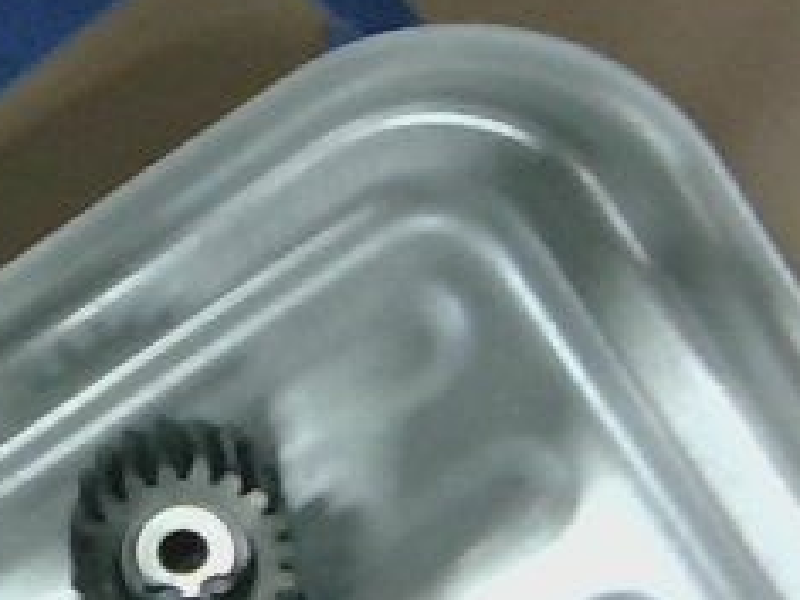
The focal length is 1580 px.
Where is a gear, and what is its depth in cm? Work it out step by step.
Location: (177, 530)
Opposite edges: (72, 544), (289, 544)
Apparent span = 289 - 72 = 217 px
Actual span ≈ 2.1 cm
Distance from the camera = focal length × actual span / apparent span = 1580 × 2.1 / 217 = 15.3 cm
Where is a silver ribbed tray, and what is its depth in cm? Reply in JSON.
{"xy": [567, 428], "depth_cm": 15.6}
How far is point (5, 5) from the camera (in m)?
0.150
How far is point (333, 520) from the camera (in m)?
0.158
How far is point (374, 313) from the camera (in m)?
0.153
